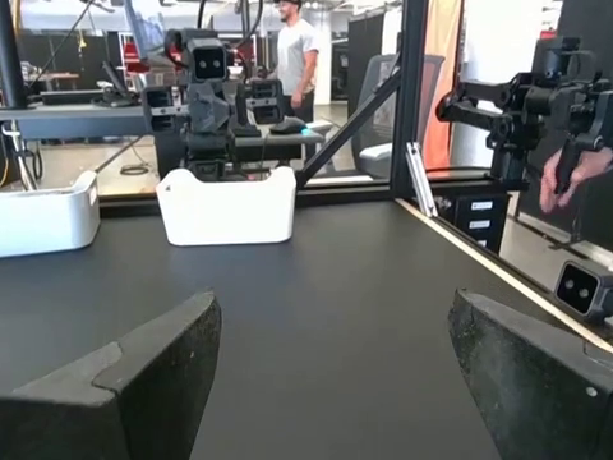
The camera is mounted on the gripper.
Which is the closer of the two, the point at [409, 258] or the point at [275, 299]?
point at [275, 299]
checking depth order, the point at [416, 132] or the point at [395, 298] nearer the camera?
point at [395, 298]
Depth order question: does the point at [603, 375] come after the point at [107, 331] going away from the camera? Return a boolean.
false
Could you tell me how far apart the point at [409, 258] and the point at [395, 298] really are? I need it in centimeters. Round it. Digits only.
11
